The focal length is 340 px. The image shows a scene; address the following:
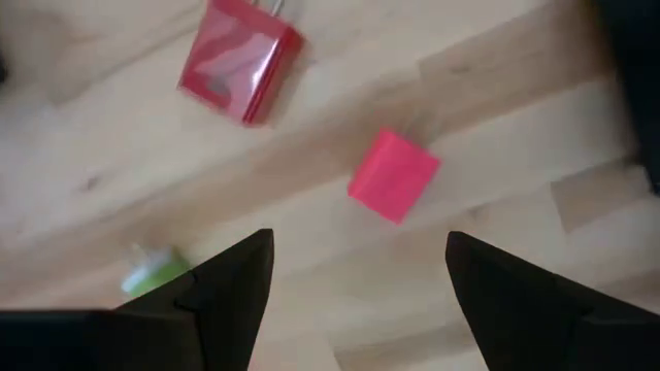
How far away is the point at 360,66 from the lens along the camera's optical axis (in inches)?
7.33

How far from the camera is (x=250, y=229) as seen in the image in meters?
0.215

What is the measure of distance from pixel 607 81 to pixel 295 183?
0.579 ft

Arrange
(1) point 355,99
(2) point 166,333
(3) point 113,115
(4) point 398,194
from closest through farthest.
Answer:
(2) point 166,333
(4) point 398,194
(1) point 355,99
(3) point 113,115

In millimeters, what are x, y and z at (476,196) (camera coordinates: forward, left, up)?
(192, -84, -5)

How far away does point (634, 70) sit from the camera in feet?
0.534

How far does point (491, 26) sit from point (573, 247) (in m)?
0.133

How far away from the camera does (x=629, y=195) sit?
181 millimetres

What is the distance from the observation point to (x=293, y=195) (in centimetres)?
20.7

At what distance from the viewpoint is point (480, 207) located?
0.635 ft

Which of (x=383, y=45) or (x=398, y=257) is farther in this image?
(x=398, y=257)

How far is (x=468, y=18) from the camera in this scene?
0.571 ft

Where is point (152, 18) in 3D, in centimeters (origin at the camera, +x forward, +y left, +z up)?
(19.6, 10.6, 10.0)

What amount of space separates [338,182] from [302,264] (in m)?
0.059

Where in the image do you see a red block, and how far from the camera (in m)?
(392, 176), 0.166 m

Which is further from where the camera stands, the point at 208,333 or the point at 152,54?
the point at 152,54

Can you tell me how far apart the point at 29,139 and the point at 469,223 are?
29.1 cm

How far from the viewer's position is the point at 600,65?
0.170m
